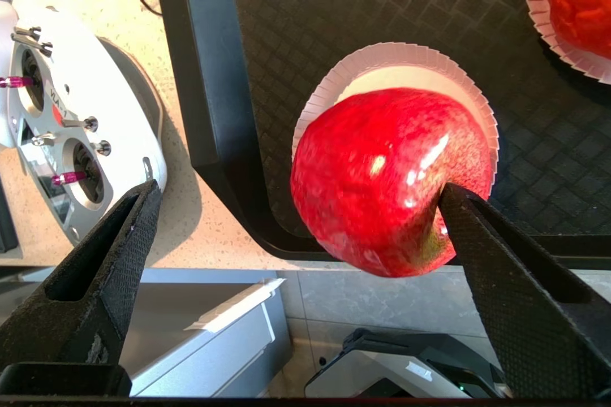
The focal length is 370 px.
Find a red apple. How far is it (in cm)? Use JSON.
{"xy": [395, 143], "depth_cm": 12.8}
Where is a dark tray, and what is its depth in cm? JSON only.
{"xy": [563, 187], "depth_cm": 15.6}
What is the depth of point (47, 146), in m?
0.296
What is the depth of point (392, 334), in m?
1.073
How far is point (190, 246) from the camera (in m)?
0.314
